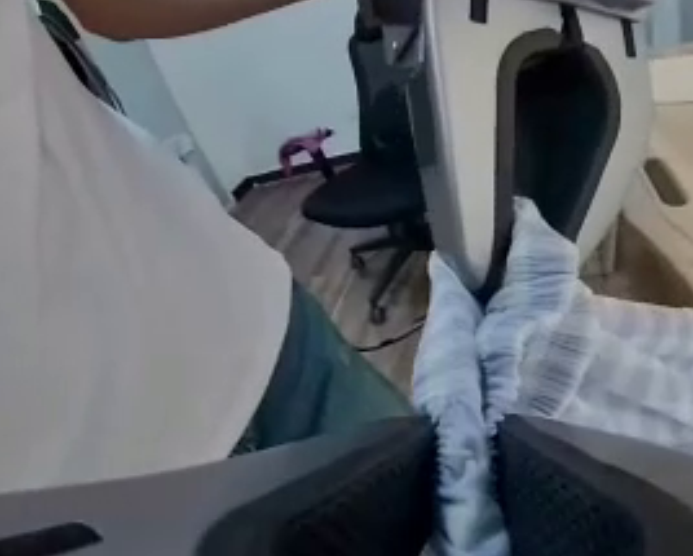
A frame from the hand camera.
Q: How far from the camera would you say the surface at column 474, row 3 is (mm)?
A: 96 millimeters
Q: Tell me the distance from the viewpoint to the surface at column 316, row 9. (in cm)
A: 218.3 centimeters
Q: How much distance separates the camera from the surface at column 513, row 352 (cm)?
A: 10.0 centimeters
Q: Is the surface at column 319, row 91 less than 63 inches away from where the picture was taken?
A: No
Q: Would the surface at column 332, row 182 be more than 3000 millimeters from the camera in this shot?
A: No
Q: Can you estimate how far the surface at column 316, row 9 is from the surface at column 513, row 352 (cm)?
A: 269.5 centimeters
